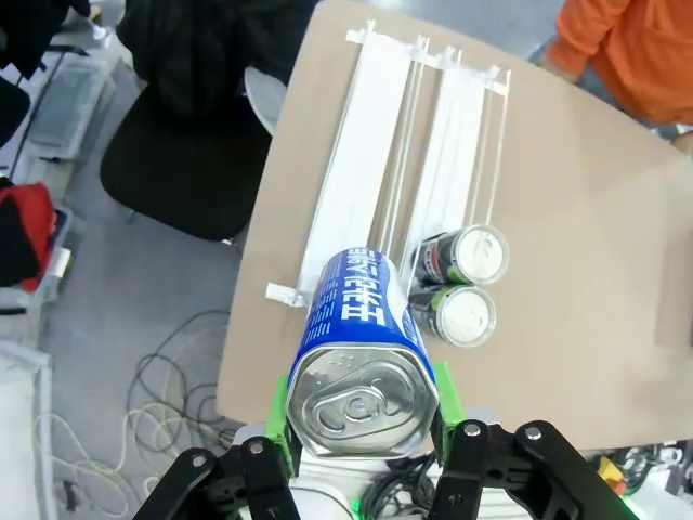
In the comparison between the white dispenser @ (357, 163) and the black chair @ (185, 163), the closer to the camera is the white dispenser.
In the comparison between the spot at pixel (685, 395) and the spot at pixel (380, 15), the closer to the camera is the spot at pixel (380, 15).
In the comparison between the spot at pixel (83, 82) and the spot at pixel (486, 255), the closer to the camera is the spot at pixel (486, 255).
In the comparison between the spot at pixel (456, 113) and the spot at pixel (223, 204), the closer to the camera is the spot at pixel (456, 113).
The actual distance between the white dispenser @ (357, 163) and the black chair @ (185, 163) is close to 0.644 metres.
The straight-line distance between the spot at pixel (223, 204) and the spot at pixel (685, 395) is 1.165 metres.
